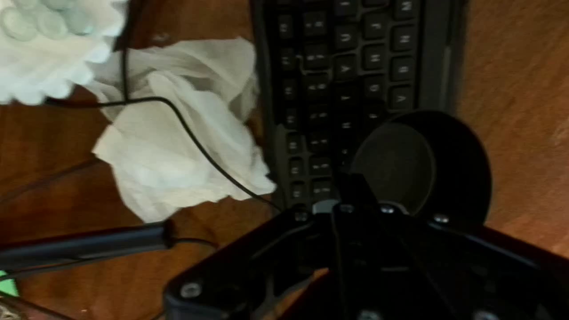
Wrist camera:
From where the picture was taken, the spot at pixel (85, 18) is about 21.1 cm away.
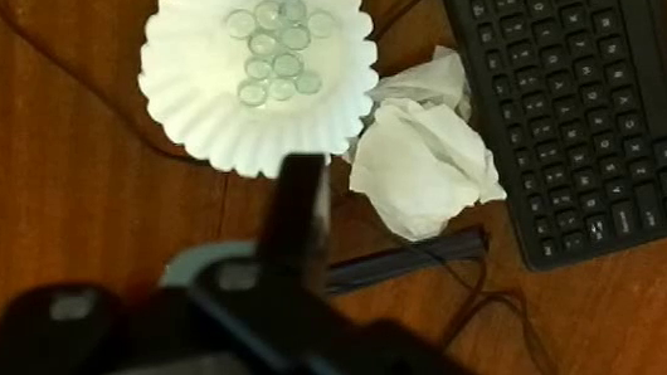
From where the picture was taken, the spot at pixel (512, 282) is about 71.0 cm away.
